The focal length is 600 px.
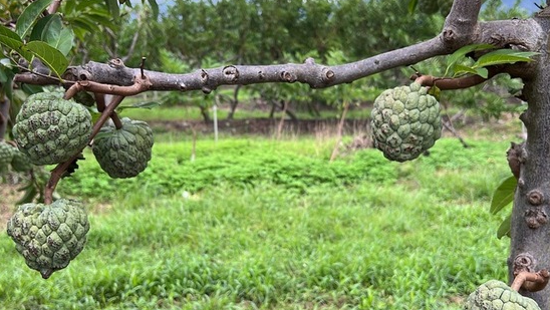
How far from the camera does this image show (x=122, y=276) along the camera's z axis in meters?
3.02

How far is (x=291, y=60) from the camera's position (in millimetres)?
9130

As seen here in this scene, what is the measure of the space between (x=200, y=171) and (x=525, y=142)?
15.8 feet

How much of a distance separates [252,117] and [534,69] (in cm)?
920

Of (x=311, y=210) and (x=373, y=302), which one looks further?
(x=311, y=210)

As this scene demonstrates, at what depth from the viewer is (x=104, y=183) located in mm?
5242

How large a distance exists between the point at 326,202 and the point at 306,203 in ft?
0.50

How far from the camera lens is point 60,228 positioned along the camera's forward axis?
0.75 meters

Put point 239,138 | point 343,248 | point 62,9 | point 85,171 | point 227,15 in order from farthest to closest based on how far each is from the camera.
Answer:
point 227,15
point 239,138
point 85,171
point 343,248
point 62,9

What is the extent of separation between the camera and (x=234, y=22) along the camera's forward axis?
963 centimetres

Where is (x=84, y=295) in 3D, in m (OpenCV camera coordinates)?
(-0.91, 0.67, 2.86)

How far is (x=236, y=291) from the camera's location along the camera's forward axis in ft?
9.35

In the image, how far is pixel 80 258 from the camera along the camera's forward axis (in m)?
3.48

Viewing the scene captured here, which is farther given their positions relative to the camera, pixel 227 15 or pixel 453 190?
pixel 227 15

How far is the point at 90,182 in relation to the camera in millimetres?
5198

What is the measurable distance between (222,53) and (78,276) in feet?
23.6

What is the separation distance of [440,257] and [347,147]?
347 centimetres

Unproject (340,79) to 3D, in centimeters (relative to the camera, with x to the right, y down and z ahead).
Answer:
(9, -10, 79)

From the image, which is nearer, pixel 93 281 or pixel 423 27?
pixel 93 281

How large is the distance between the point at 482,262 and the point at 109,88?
9.13ft

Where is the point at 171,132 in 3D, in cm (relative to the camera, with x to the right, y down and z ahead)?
(-147, -31, 847)

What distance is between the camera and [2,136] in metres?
2.12

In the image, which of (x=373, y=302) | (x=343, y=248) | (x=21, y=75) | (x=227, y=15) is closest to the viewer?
(x=21, y=75)
